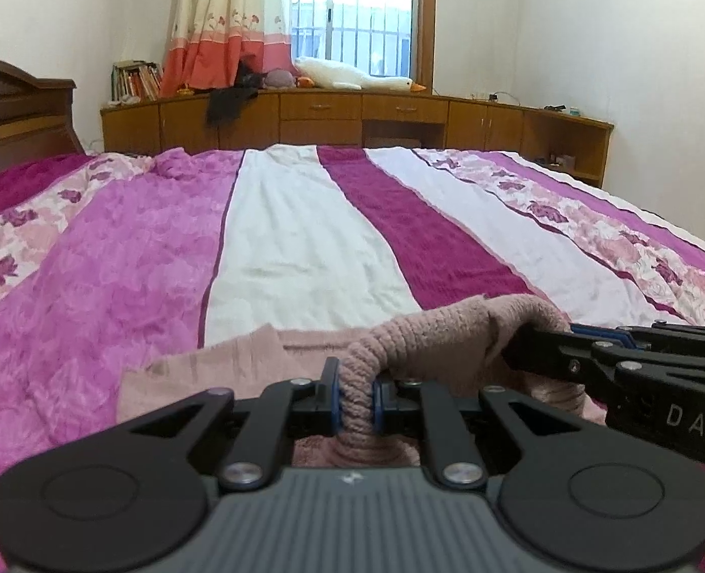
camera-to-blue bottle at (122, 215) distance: Blue bottle not visible.
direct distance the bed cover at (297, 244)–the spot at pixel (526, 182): 86 centimetres.
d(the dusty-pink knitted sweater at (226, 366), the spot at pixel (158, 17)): 282 centimetres.
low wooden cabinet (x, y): (348, 118)
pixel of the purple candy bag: Not in frame.
